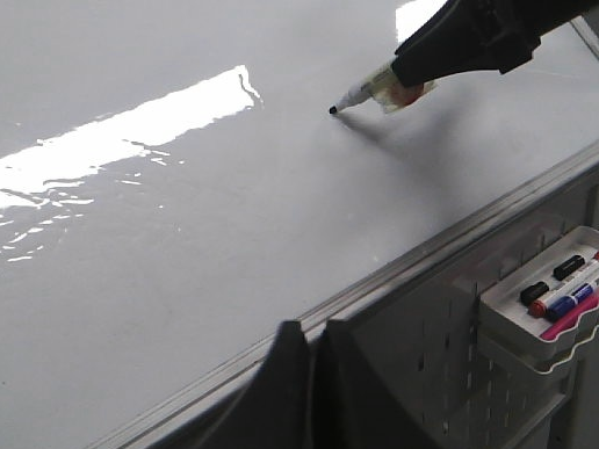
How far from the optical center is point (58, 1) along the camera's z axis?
0.40m

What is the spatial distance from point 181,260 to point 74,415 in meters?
0.10

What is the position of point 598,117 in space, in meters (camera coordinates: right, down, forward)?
(0.295, -0.105, 0.559)

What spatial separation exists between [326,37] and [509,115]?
0.18 meters

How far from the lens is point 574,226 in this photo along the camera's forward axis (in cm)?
68.8

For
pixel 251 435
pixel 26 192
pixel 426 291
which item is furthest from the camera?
pixel 426 291

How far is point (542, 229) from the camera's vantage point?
2.088 feet

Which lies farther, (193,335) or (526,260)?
(526,260)

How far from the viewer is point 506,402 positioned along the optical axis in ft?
2.47

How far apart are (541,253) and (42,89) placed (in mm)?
537

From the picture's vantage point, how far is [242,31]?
44.8 cm

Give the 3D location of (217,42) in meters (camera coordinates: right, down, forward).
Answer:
(-0.063, -0.140, 0.437)

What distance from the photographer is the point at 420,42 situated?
380 millimetres

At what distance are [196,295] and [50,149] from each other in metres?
0.13

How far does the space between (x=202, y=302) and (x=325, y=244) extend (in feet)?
0.32

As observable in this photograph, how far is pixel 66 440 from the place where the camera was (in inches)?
12.47

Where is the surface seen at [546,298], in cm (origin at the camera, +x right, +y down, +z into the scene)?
(25.9, 7.8, 60.3)

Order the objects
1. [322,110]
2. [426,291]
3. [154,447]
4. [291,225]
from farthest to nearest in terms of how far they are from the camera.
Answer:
[426,291] → [322,110] → [291,225] → [154,447]

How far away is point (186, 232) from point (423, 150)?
209mm

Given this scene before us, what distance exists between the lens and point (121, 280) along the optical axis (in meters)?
0.35

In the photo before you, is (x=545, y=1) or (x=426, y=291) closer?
(x=545, y=1)

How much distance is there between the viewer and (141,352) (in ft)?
1.13

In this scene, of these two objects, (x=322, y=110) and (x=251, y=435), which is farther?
(x=322, y=110)
